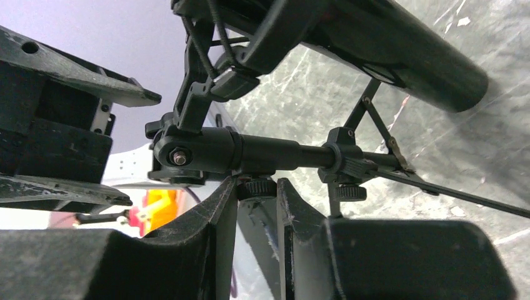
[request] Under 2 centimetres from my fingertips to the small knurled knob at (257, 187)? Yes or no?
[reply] yes
